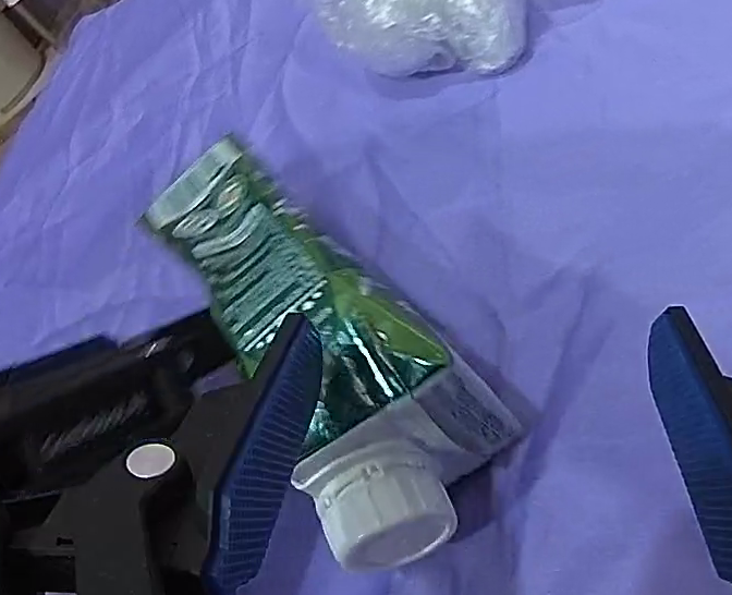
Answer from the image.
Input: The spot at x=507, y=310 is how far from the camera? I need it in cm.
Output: 18.7
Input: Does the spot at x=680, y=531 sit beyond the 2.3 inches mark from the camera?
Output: yes
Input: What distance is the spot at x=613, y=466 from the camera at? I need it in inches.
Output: 5.9
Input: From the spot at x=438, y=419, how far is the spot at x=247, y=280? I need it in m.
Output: 0.057
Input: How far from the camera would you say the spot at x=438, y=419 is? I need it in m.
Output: 0.146
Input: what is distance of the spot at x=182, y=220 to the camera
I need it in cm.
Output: 19.2
